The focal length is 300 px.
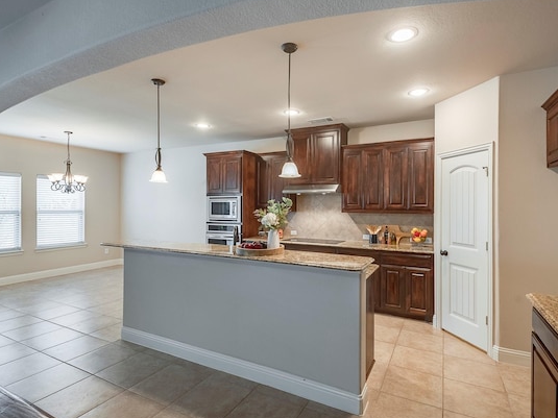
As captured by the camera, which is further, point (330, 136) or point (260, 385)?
point (330, 136)

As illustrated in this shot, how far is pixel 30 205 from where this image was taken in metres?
6.06

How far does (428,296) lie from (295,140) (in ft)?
9.85

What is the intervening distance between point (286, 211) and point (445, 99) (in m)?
2.44

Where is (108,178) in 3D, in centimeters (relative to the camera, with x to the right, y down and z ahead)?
(-410, -73, 740)

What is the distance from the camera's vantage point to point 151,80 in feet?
10.3

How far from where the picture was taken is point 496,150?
9.26 ft

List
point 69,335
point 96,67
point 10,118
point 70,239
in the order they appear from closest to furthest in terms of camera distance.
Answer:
1. point 96,67
2. point 69,335
3. point 10,118
4. point 70,239

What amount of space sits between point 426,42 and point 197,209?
5.28 m

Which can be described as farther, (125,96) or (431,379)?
(125,96)

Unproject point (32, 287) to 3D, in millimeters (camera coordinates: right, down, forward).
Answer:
(-4450, 1424, 5569)

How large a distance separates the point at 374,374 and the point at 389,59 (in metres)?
2.80

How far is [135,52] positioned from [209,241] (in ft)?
13.5

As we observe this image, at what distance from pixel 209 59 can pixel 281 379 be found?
2796mm

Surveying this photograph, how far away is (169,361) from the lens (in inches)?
115

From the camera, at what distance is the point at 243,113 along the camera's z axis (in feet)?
13.7

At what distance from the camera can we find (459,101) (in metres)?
3.29

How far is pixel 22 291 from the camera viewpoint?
5.30 meters

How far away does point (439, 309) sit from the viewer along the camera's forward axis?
3563 mm

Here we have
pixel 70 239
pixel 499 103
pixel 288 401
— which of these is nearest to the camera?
pixel 288 401

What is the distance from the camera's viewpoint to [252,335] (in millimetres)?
2570

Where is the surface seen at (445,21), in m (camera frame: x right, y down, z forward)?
(1.15, -1.29, 2.01)
